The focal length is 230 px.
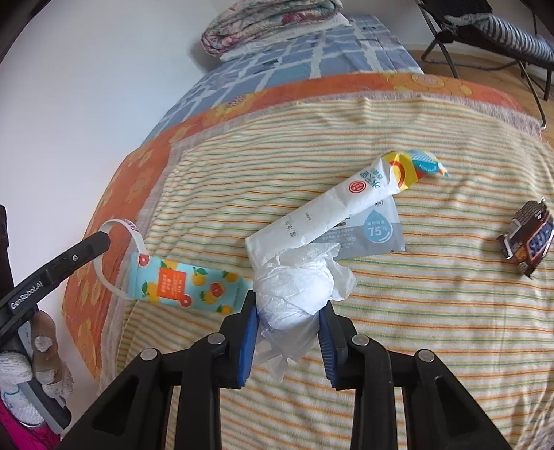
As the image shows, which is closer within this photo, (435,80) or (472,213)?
(472,213)

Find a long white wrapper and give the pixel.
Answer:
(330, 210)

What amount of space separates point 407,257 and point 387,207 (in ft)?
0.15

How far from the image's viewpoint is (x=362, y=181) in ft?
0.56

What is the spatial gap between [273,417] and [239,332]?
0.11 m

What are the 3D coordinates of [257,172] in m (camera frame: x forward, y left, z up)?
(0.257, 0.023, 0.061)

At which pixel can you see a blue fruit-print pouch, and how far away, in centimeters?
(184, 282), 15.9 centimeters

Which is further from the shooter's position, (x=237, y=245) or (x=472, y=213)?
(x=237, y=245)

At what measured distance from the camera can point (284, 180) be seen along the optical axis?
233mm

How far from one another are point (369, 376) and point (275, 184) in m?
0.20

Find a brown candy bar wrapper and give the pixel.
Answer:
(529, 238)

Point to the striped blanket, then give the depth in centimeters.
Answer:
(447, 313), 11.5 centimeters

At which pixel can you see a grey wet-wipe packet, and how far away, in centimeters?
(374, 234), 16.4 centimeters

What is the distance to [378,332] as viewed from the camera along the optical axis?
131 millimetres

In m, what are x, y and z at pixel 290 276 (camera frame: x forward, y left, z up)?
(0.100, -0.006, -0.023)

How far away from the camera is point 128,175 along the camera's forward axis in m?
0.56

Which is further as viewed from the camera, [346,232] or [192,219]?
[192,219]

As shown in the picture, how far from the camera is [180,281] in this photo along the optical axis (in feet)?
0.50

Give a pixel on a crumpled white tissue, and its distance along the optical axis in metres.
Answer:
(297,280), 0.099 metres

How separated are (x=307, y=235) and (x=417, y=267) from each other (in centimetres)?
8.9

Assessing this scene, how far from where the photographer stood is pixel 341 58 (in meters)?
0.45

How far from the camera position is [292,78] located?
1.553 feet

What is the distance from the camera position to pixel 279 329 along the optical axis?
94 mm
